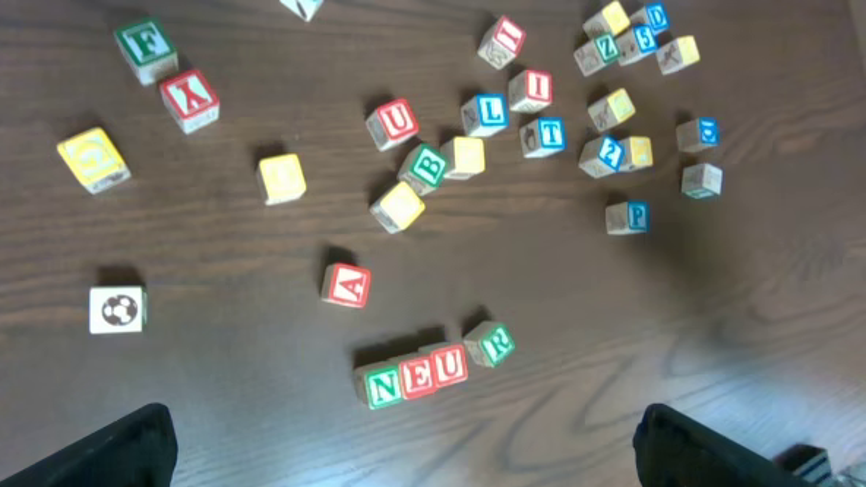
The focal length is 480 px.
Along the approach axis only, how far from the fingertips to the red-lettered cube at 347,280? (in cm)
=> Around 26.0 cm
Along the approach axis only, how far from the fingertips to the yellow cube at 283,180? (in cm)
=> Around 28.1 cm
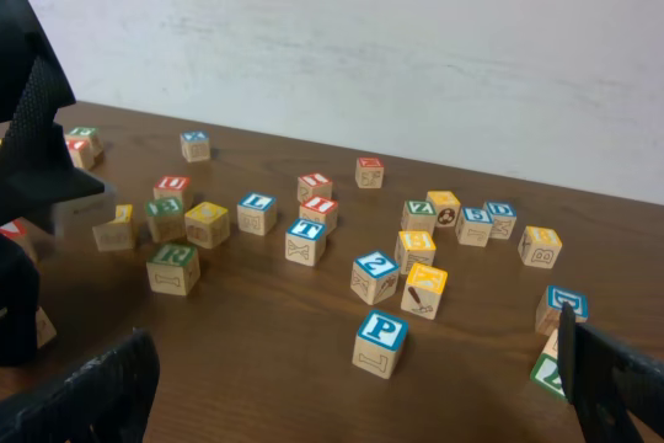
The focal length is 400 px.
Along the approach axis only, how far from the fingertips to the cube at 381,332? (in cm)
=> Around 14.7 cm
